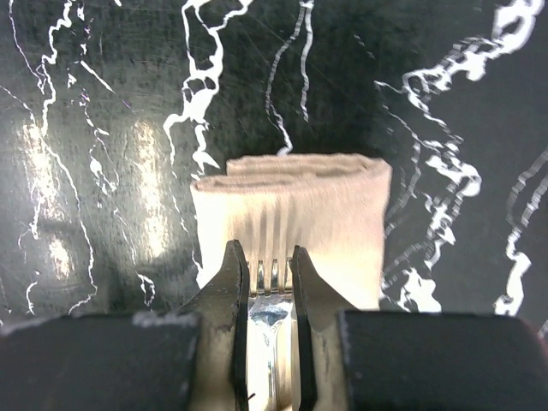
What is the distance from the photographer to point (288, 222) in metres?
0.158

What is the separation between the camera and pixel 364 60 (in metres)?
0.150

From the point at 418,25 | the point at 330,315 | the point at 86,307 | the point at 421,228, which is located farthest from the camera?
the point at 86,307

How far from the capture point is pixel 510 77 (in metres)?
0.151

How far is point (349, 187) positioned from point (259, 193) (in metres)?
0.042

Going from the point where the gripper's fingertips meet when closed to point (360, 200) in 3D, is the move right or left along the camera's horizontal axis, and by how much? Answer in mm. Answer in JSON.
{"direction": "right", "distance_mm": 41}

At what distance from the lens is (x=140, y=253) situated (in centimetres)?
19.0

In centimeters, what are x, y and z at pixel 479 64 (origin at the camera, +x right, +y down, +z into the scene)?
(9.1, -6.5, 14.9)

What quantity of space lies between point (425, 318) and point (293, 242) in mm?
129

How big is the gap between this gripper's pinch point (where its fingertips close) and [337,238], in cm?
3.5

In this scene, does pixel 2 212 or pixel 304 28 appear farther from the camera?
pixel 2 212

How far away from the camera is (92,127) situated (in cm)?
16.4

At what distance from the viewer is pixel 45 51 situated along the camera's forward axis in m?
0.151

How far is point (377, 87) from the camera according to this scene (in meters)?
0.154

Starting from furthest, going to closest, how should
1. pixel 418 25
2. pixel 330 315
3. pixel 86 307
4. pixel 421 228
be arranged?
pixel 86 307 > pixel 421 228 > pixel 418 25 > pixel 330 315

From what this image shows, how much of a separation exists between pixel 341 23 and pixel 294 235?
0.096 m

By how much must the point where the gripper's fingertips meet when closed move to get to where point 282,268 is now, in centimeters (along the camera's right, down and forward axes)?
(0.5, 1.0, 1.7)

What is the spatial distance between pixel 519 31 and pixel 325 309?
0.153m

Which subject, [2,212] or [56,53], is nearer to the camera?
[56,53]

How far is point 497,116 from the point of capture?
15.8 cm

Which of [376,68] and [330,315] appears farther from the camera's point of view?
[376,68]

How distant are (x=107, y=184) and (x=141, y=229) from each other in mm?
29

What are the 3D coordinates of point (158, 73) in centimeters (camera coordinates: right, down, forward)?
(-5.5, -6.3, 15.4)

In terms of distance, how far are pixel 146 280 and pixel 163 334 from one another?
17.9cm

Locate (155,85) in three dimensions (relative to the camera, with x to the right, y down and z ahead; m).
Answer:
(-0.057, -0.058, 0.156)

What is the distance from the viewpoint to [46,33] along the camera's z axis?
149 millimetres

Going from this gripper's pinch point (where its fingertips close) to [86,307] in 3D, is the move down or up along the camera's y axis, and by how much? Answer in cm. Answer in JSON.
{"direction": "down", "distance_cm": 4.2}
